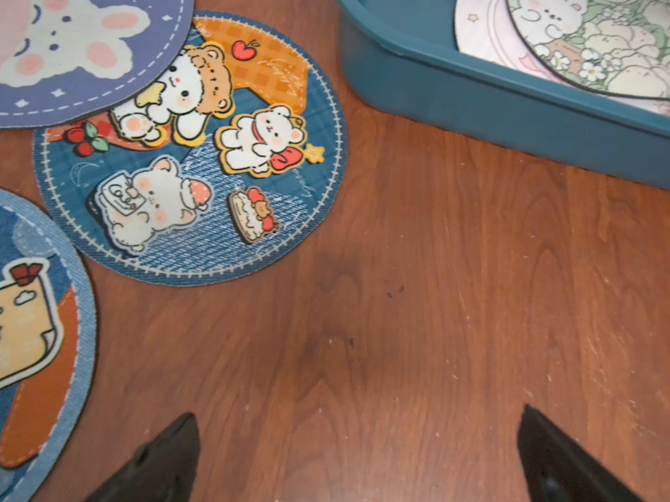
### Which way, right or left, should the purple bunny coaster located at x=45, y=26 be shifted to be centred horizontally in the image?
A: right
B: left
A

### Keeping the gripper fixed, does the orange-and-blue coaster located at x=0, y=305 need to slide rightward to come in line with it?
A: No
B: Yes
B

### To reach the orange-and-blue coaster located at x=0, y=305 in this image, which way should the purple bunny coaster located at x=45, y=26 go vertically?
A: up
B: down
B

